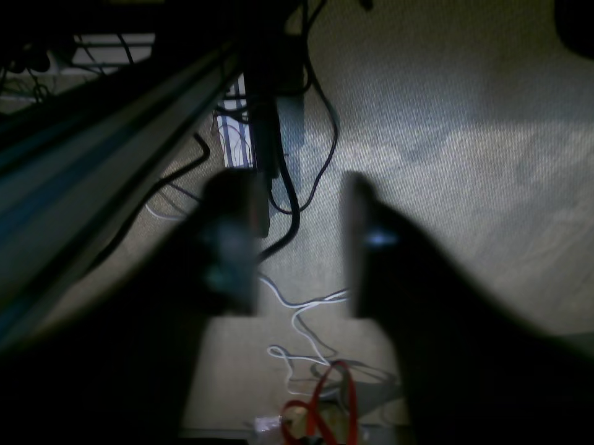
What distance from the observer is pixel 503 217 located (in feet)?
2.561

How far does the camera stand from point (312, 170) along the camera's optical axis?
718 millimetres

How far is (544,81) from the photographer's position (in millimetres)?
605

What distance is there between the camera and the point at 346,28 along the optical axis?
0.561 m

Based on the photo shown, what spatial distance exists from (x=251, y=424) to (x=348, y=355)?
0.633m

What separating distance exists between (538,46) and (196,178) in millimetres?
680

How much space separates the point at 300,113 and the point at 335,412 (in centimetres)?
111.9

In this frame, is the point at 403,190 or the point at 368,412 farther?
the point at 368,412

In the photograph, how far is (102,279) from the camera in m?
0.932

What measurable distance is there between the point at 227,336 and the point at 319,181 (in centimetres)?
61.1

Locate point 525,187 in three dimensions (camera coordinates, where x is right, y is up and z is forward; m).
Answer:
(0.496, 0.076, 0.735)

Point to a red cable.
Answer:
(312, 403)

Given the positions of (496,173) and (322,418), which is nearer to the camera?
(496,173)

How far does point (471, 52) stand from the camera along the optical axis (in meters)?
0.577

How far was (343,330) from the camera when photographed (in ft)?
3.378

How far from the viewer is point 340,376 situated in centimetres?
117.7

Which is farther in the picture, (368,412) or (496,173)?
(368,412)

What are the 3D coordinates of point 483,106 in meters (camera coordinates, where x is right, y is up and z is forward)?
(0.348, 0.217, 0.631)
